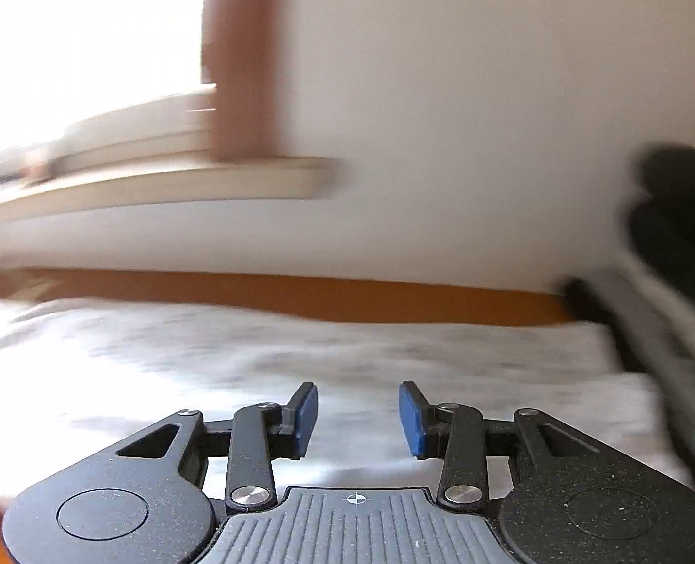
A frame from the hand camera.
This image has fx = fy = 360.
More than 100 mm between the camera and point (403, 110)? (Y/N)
Y.

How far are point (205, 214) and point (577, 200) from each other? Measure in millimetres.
Approx. 359 mm.

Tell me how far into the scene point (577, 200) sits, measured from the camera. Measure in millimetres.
Approx. 294 mm.

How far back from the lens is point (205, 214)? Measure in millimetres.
Approx. 335 mm.

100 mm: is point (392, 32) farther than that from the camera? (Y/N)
Y.

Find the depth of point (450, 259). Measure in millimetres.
Approx. 336 mm.

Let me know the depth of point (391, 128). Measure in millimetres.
Approx. 286 mm.

